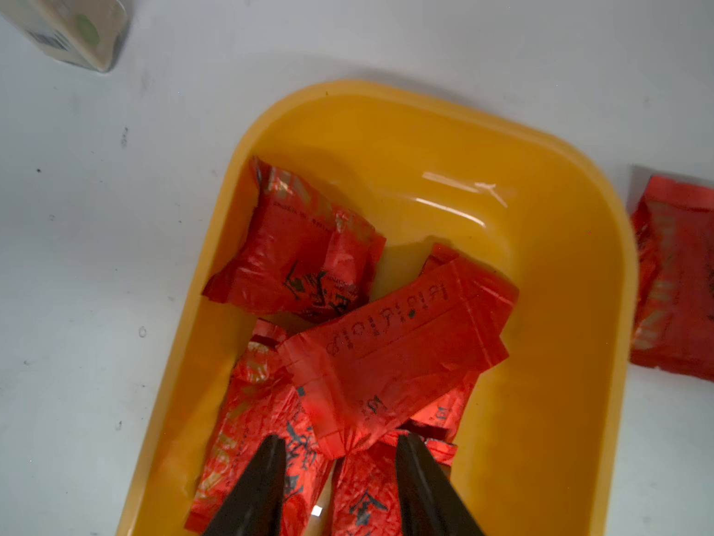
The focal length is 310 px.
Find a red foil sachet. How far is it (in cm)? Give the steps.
Position in the image: (306, 260)
Edges: (280, 312), (319, 192)
Apparent span = √((319 - 280)² + (312 - 192)²) = 126 px
Physical span ≈ 5.1 cm
Depth = focal length × physical span / apparent span = 310 × 5.1 / 126 = 12.5 cm
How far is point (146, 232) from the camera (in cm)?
18.1
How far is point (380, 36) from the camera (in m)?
0.20
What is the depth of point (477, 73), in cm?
19.8
